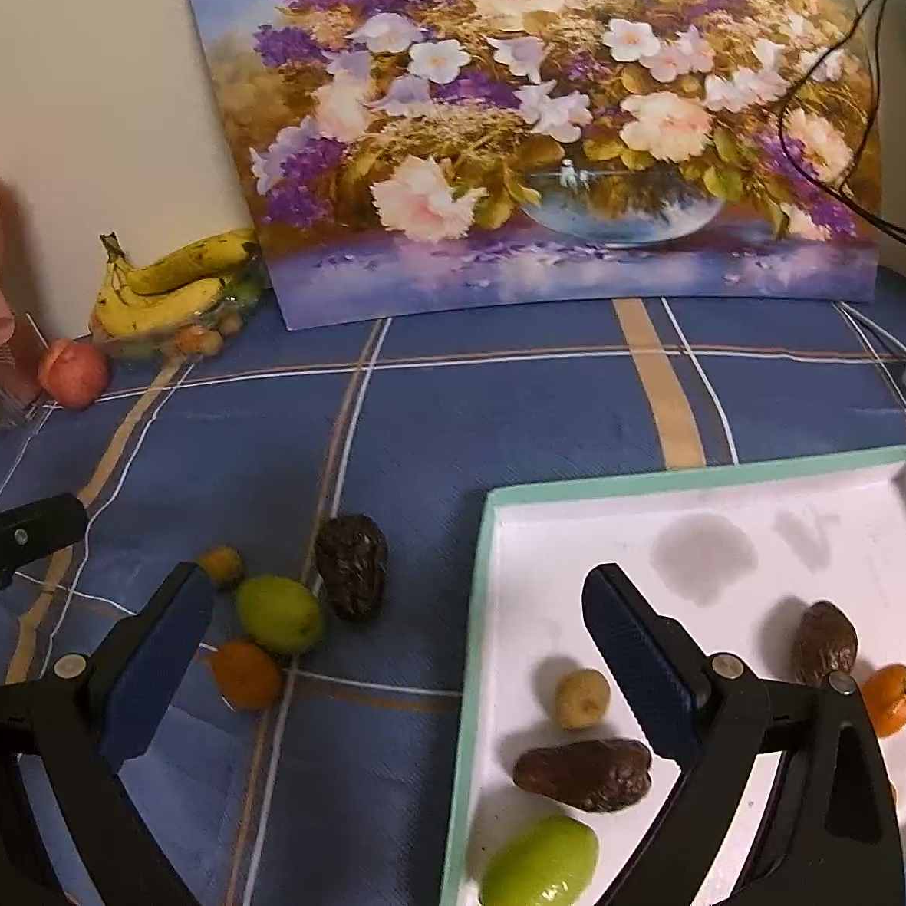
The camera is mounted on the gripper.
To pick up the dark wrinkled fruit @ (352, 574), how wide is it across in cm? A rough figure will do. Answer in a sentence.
Side to side, the width of the dark wrinkled fruit @ (352, 574) is about 4 centimeters.
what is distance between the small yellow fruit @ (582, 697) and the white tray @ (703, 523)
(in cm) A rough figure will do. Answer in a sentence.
The vector from the small yellow fruit @ (582, 697) to the white tray @ (703, 523) has a length of 11 centimeters.
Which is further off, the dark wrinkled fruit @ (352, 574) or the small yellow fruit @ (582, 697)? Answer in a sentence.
In terms of distance to the camera, between the dark wrinkled fruit @ (352, 574) and the small yellow fruit @ (582, 697) the larger belongs to the dark wrinkled fruit.
